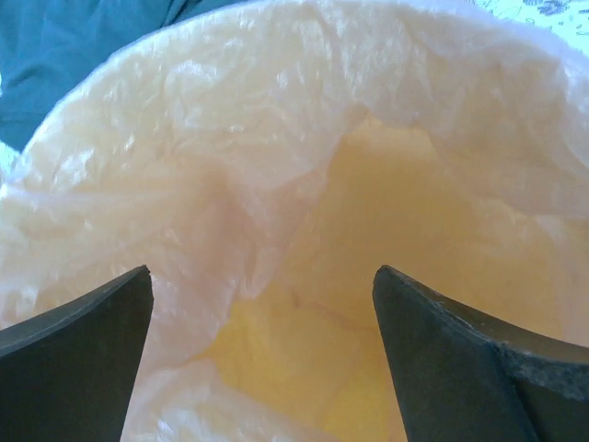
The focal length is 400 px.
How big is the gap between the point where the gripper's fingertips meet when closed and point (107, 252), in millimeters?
71

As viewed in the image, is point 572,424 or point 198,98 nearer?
point 572,424

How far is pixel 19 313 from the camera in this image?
14.4 centimetres

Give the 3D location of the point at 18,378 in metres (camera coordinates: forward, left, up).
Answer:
(0.066, 0.049, -0.028)

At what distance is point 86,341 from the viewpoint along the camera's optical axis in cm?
9.1

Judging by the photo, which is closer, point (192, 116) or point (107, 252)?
point (192, 116)

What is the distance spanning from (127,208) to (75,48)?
0.28 m

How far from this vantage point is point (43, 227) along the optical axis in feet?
0.46

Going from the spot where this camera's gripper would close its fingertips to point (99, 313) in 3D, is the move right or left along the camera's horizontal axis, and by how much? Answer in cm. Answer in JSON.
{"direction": "left", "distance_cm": 3.8}

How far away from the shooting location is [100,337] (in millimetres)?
100

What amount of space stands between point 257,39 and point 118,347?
9.7cm

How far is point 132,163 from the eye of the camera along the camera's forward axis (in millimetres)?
145

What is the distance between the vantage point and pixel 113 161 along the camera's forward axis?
0.14 m

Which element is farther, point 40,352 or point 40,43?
point 40,43

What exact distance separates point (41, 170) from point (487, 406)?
0.14 meters

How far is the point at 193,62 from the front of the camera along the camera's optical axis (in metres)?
0.12

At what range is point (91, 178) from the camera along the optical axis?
14.1cm

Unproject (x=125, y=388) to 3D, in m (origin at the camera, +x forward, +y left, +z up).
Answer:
(0.117, 0.052, -0.051)

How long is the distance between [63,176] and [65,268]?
0.04 meters

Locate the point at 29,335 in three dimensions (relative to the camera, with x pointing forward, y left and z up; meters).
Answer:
(0.078, 0.055, -0.024)

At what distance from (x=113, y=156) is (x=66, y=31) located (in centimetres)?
30.8

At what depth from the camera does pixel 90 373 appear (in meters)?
0.09

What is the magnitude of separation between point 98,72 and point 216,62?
0.121ft

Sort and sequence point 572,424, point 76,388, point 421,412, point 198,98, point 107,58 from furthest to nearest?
1. point 107,58
2. point 198,98
3. point 421,412
4. point 76,388
5. point 572,424

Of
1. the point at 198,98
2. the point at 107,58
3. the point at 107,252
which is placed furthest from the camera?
the point at 107,58

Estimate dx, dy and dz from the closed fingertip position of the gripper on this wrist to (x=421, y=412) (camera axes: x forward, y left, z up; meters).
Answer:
(-0.041, -0.046, -0.031)

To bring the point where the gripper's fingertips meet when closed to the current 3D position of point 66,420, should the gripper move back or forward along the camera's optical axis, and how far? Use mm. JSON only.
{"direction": "back", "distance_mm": 66}
